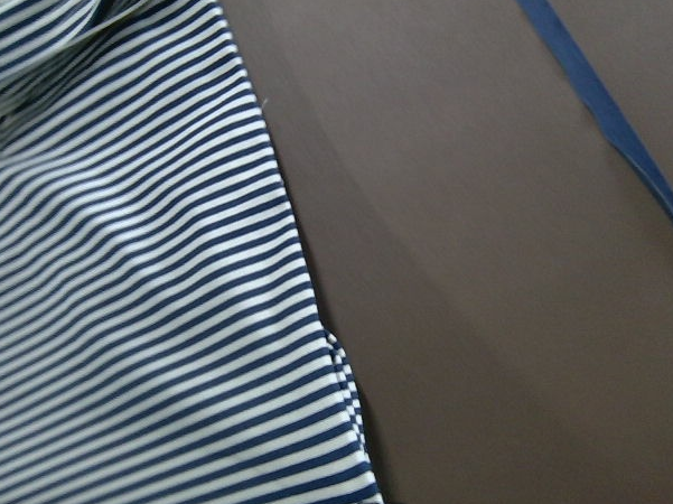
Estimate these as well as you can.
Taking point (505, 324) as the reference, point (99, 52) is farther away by 0.051 m.
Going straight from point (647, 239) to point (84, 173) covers 0.250 m.
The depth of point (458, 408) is 0.202 m.
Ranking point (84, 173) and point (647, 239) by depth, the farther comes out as point (84, 173).
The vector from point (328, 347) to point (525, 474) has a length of 0.089 m.
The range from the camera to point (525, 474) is 0.195 m.
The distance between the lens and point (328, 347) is 0.210 m.
